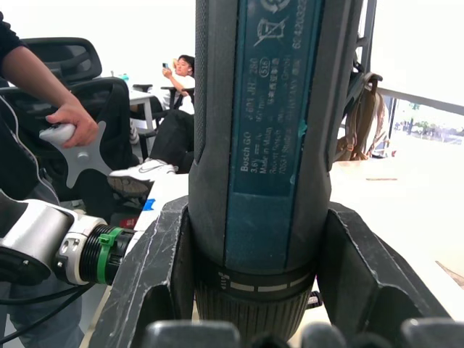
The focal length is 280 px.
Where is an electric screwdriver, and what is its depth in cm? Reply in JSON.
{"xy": [274, 59], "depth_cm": 5.6}
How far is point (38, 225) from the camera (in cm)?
26.6
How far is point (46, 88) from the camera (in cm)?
67.6
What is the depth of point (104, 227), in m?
0.286
